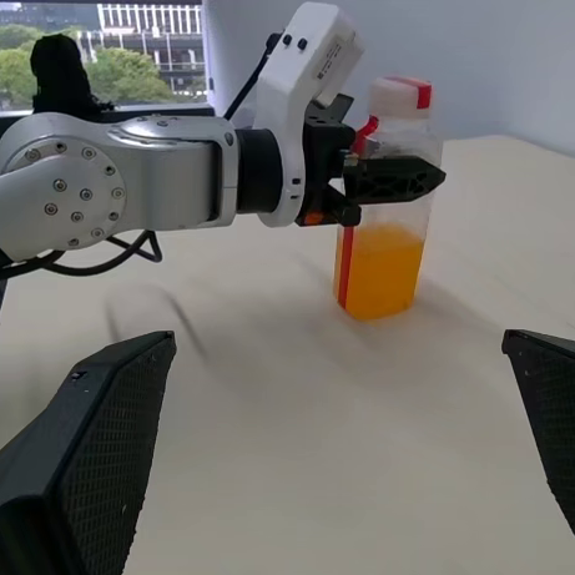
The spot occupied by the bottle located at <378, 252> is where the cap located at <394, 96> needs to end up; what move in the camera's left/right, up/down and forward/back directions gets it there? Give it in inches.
0.0in left, 3.4in down, 2.2in forward

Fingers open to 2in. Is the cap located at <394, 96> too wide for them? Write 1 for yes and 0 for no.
0

